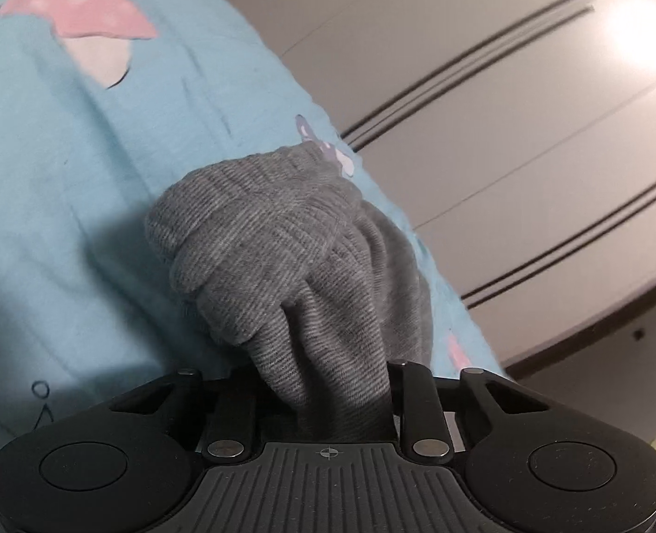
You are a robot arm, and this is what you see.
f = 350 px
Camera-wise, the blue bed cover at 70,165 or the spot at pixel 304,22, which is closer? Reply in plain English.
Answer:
Pretty sure it's the blue bed cover at 70,165.
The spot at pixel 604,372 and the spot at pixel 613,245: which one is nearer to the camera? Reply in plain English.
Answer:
The spot at pixel 613,245 is the nearer one.
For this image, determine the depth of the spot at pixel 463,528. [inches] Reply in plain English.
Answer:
1.5 inches from the camera.
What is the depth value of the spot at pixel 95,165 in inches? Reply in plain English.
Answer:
Somewhere near 4.9 inches.
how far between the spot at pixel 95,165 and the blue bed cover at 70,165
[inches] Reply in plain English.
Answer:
Straight line: 0.6 inches.
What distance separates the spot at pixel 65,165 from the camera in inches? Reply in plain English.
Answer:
4.3 inches from the camera.
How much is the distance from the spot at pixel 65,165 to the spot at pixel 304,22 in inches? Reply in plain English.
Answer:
They're about 46.6 inches apart.
